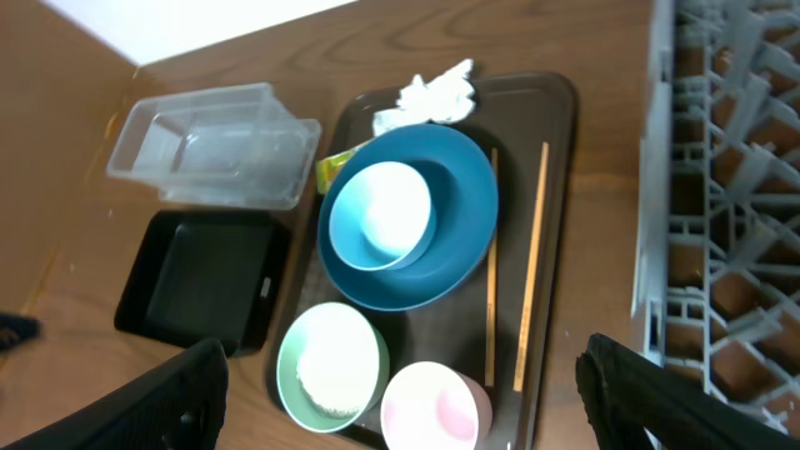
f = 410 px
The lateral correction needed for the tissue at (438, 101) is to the right.
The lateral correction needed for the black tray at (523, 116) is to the right.
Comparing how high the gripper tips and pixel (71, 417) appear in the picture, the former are higher.
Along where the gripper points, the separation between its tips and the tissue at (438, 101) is 413 mm.
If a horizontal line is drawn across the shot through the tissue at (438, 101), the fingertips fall below it.
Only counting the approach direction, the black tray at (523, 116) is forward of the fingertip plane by 376 mm.
